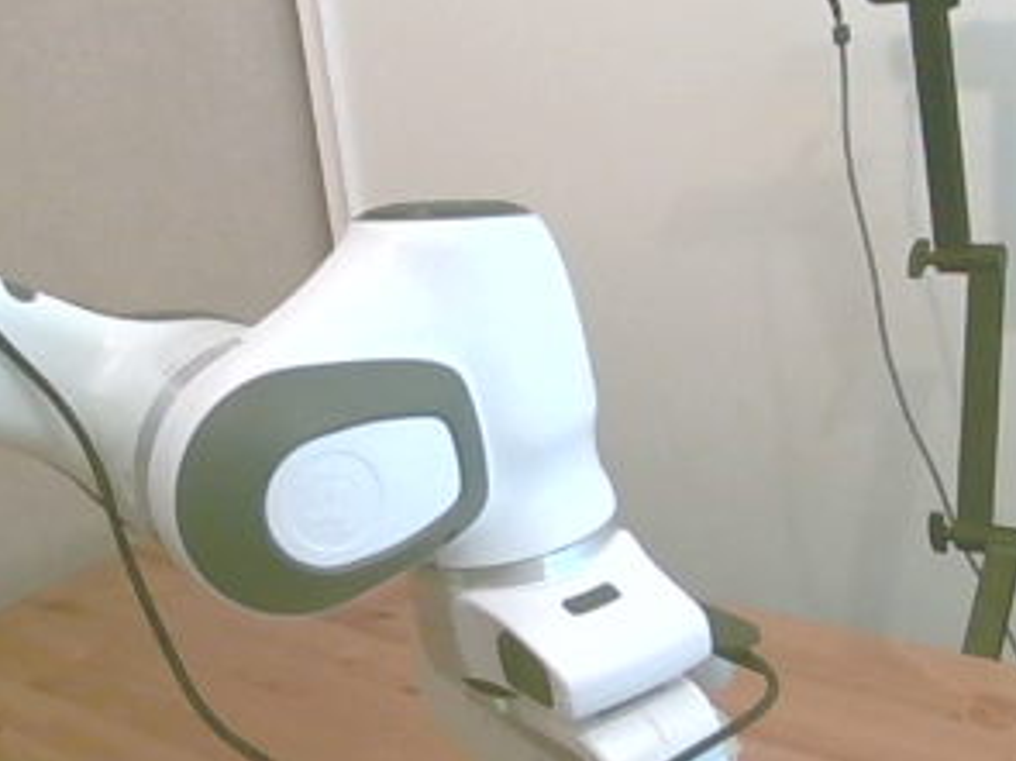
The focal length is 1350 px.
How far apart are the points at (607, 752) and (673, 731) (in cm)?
2.5
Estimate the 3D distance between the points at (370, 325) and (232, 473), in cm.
7.1
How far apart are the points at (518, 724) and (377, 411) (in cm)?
17.3
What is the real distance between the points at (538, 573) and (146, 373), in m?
0.165
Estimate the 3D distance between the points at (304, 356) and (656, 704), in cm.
17.3
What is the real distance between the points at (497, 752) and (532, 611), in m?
0.113
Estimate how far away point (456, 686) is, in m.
0.595
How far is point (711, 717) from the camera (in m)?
0.474
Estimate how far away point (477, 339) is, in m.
0.475
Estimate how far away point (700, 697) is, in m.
0.477
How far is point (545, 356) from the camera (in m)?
0.485
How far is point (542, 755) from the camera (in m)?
0.528
